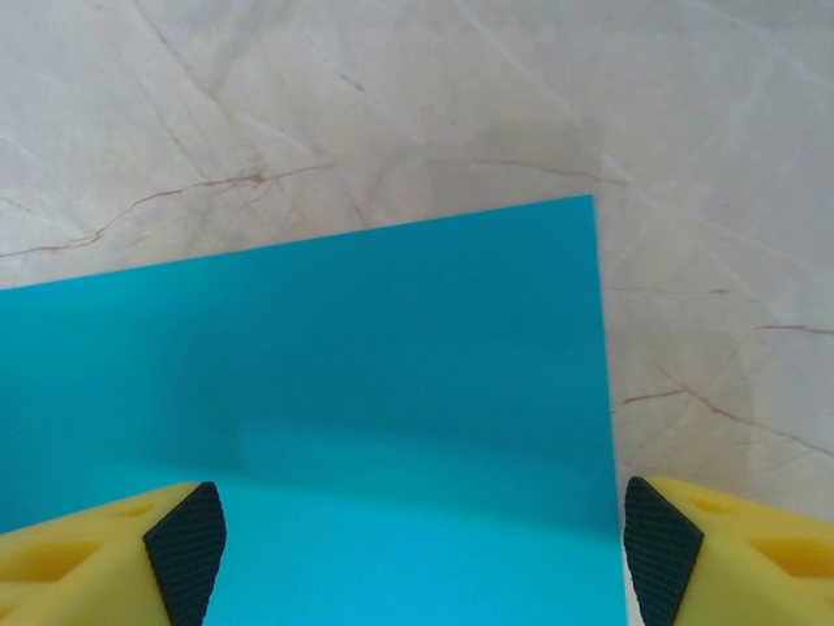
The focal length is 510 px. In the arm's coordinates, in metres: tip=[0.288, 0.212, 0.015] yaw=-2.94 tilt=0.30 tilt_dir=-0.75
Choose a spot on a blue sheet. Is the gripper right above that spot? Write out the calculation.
Blue sheet: pixel (386, 394)
Spot straight below the gripper: (425, 487)
Error right in the picture ≈ -0.007 m
Error up in the picture ≈ 0.019 m
Picture right, in the arm's axes = (cos(yaw), sin(yaw)) = (cos(-2.94), sin(-2.94)) = (-0.980, -0.200)
Picture up, in the arm's axes = (-sin(yaw), cos(yaw)) = (0.200, -0.980)
Move = error right × picture right + error up × picture up = -0.007 × (-0.980, -0.200) + 0.019 × (0.200, -0.980) = (0.011, -0.017) m
New position = tip + move = (0.288, 0.212) + (0.011, -0.017) = (0.299, 0.195) m
Length of the move = √(0.011² + (-0.017)²) = 0.02025 m
Lined up (within 0.02 m)? 0.02025 ≥ 0.02, so no
